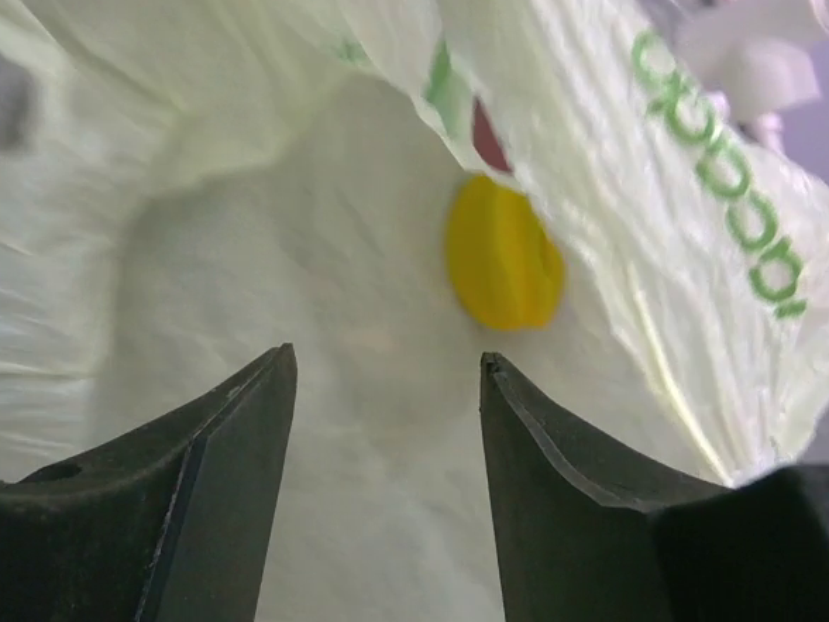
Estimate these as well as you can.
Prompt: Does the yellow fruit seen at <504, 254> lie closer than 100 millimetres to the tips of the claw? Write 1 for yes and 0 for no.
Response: 0

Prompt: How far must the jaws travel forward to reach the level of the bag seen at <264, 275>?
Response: about 97 millimetres

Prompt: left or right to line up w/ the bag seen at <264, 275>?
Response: left

